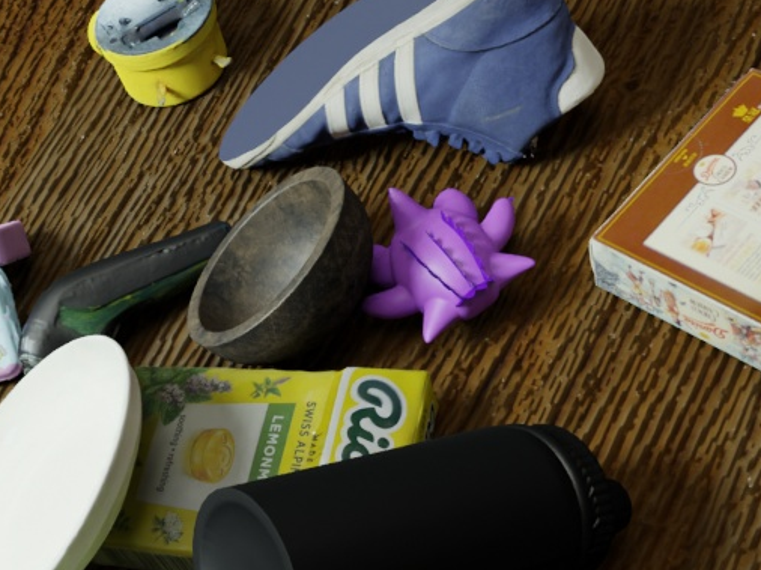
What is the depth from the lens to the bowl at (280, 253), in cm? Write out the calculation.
Opposite edges: (202, 347), (358, 197)
Actual span across the line of sight ≈ 12.1 cm
Span in pixels = √((358 - 202)² + (347 - 197)²) = 216 px
Focal length ≈ 1380 px
Depth = focal length × actual span / span in pixels = 1380 × 12.1 / 216 = 77.3 cm
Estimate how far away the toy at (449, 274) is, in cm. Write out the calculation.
Opposite edges: (372, 264), (534, 264)
Actual span across the line of sight ≈ 9.0 cm
Span in pixels = 534 - 372 = 162 px
Depth = focal length × actual span / span in pixels = 1380 × 9.0 / 162 = 76.7 cm
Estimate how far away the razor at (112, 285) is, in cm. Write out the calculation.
Opposite edges: (23, 327), (225, 235)
Actual span across the line of sight ≈ 13.3 cm
Span in pixels = √((225 - 23)² + (327 - 235)²) = 222 px
Depth = focal length × actual span / span in pixels = 1380 × 13.3 / 222 = 82.7 cm
